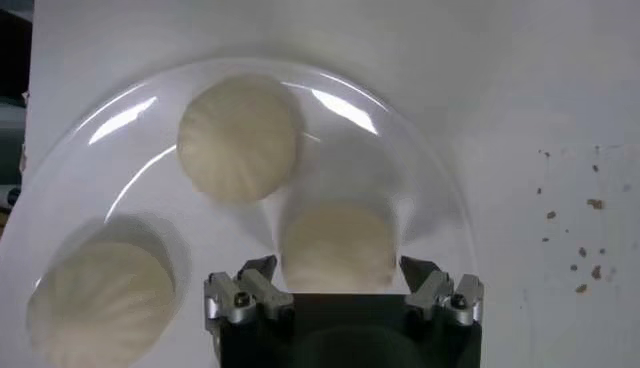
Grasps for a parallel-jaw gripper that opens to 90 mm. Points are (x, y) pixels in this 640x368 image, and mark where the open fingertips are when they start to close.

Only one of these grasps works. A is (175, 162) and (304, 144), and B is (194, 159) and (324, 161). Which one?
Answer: A

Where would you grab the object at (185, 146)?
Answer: [[171, 141], [304, 147]]

